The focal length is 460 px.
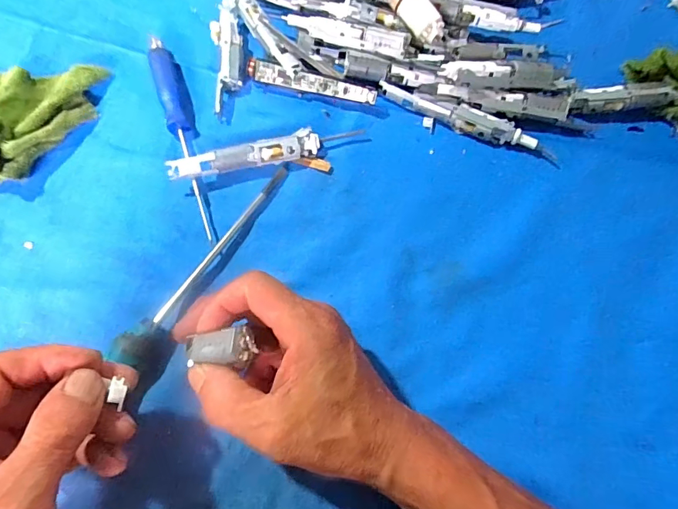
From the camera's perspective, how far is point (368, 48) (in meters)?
0.369

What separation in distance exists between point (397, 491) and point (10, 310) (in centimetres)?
28.3

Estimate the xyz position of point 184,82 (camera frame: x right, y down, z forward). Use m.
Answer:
(-0.128, -0.143, 0.381)

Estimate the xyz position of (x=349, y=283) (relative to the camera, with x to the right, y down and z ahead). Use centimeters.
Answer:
(0.7, 2.0, 33.0)

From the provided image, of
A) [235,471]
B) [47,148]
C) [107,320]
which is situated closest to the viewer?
[235,471]

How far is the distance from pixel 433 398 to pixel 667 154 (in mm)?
279

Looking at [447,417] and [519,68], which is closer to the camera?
[447,417]

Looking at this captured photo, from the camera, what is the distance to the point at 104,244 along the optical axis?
1.101ft

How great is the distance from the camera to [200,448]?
0.291 meters

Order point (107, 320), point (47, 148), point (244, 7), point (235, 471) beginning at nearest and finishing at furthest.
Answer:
point (235, 471) → point (107, 320) → point (47, 148) → point (244, 7)

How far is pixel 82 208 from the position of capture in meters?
0.347

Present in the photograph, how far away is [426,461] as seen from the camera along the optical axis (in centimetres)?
24.1

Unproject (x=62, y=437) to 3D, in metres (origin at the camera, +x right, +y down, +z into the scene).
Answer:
(-0.127, 0.084, 0.211)

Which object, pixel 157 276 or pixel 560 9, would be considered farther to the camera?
pixel 560 9

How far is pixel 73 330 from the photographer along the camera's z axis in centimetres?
31.7

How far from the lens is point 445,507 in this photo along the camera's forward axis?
0.766ft

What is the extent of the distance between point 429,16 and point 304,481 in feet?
1.147

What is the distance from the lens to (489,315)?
323 mm

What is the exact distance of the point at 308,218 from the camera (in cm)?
34.5

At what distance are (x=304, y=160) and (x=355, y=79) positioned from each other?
0.081m

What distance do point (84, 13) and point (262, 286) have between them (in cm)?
33.5

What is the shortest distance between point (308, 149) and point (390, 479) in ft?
0.781
